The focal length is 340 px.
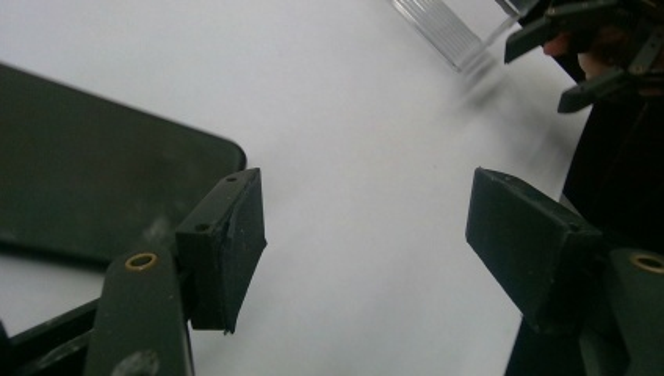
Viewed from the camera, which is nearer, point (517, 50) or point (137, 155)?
point (137, 155)

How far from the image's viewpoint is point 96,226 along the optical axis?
0.134 metres

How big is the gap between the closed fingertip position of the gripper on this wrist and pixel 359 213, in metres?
0.098

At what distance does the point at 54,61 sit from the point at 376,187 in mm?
186

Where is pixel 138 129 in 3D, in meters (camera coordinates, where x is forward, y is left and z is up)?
(0.158, 0.090, 0.028)

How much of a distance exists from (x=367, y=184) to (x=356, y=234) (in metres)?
0.037

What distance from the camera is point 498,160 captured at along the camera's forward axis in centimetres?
30.7

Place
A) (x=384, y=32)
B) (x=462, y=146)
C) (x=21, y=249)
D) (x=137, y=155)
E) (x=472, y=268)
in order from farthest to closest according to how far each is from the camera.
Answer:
(x=384, y=32)
(x=462, y=146)
(x=472, y=268)
(x=137, y=155)
(x=21, y=249)

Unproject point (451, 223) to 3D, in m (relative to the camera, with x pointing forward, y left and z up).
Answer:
(0.243, -0.086, -0.025)

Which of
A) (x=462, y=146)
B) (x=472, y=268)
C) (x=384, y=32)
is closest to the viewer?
(x=472, y=268)

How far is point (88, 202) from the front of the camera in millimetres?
136

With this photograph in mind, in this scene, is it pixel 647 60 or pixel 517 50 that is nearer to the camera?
pixel 647 60

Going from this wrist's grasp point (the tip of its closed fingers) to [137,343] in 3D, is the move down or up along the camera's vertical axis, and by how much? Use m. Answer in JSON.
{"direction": "down", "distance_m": 0.020}

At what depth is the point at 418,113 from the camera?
281 mm

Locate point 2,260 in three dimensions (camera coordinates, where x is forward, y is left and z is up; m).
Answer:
(0.125, 0.122, -0.027)

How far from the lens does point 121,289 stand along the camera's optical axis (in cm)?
6.0

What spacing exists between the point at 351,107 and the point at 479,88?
0.176 m

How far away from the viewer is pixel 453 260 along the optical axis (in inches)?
8.97

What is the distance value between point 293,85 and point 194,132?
84mm

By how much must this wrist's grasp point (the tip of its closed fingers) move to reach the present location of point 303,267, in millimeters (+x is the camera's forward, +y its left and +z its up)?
(66, 25, -39)

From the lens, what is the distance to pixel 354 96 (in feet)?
0.831

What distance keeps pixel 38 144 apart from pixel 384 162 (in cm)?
18.6

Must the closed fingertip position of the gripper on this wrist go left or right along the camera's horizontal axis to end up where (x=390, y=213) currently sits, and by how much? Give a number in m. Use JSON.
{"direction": "right", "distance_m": 0.028}

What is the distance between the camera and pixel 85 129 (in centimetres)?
14.8

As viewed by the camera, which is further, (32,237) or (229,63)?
(229,63)

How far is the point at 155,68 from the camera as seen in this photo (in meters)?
0.188

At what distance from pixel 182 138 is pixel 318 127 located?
88 mm
